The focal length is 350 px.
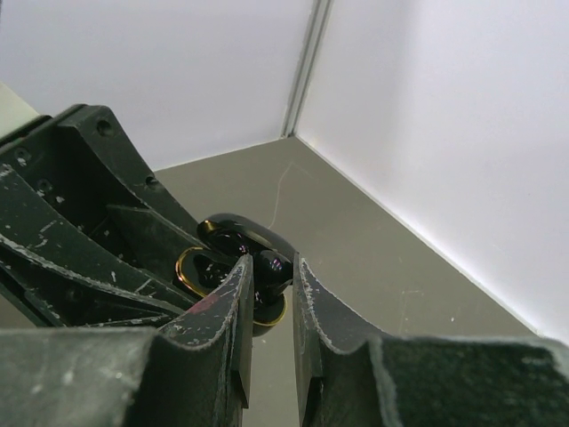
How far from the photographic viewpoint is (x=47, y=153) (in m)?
0.144

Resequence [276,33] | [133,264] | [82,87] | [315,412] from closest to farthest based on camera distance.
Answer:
[315,412], [133,264], [82,87], [276,33]

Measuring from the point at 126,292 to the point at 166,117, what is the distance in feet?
2.044

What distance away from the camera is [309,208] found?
72.6 cm

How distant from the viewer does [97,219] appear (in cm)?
16.8

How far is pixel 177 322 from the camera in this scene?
0.265 feet

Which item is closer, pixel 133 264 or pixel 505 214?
pixel 133 264

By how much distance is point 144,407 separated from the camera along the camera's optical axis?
0.112 feet

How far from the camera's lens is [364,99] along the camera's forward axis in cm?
77.1

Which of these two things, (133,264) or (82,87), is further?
(82,87)

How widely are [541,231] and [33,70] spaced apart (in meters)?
0.849

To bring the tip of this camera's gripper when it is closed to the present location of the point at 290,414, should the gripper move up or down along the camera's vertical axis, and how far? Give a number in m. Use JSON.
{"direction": "down", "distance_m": 0.224}

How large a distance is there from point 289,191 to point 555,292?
0.522 m

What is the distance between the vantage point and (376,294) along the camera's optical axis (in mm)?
598

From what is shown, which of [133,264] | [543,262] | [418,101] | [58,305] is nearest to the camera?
[58,305]

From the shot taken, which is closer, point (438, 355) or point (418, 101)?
point (438, 355)

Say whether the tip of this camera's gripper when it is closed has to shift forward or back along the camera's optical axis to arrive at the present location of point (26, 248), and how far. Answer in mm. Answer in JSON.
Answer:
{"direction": "back", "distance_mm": 27}

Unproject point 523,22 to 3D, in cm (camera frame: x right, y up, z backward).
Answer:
(36.3, 29.4, -52.3)

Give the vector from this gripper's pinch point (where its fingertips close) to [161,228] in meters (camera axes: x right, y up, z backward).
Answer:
(-0.055, 0.014, -0.018)

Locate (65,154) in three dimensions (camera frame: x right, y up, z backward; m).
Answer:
(-0.096, 0.027, -0.151)

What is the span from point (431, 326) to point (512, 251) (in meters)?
0.221

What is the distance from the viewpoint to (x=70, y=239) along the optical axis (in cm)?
13.4

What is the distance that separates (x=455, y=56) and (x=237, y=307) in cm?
67.5

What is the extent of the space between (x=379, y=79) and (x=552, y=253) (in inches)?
18.09

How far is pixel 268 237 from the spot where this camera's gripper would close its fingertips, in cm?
1.4

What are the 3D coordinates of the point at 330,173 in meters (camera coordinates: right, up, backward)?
(0.111, 0.105, -0.845)

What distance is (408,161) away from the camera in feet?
2.421
